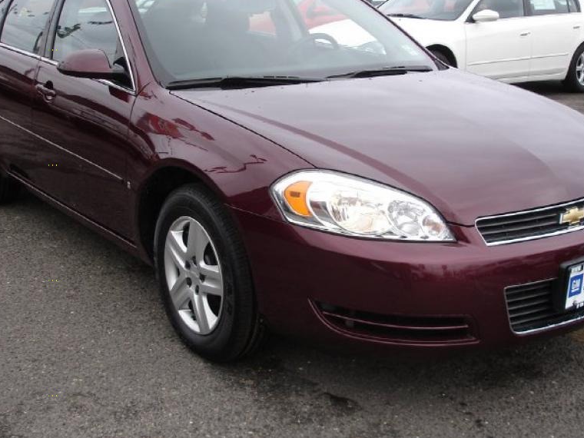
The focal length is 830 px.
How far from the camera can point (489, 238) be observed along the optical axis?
2.77 m

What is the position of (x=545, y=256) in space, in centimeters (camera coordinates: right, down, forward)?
(84, 12, 278)

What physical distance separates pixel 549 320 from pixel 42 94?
274 centimetres

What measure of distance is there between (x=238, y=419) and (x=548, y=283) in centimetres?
116

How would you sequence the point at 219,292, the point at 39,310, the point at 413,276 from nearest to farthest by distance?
the point at 413,276 < the point at 219,292 < the point at 39,310

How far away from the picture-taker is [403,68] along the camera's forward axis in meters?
4.11

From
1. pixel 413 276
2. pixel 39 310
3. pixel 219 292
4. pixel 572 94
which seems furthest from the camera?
pixel 572 94

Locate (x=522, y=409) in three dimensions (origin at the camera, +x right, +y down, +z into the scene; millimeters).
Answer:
(828, 682, 3015)

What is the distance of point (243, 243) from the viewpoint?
2.97m

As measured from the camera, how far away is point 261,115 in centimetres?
322

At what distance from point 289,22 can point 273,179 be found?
1.52 m

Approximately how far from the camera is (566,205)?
9.59 ft

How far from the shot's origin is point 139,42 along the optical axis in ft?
12.1

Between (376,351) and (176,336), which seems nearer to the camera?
(376,351)

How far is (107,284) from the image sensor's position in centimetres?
415

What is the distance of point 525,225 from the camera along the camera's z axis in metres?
2.84

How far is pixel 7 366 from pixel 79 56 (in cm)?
134

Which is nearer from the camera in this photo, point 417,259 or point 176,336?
point 417,259

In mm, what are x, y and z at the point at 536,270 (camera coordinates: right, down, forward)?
(811, 171, 2769)

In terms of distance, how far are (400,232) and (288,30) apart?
169cm

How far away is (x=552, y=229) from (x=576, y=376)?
2.36 feet

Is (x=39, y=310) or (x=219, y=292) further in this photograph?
(x=39, y=310)

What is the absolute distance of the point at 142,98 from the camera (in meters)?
3.52
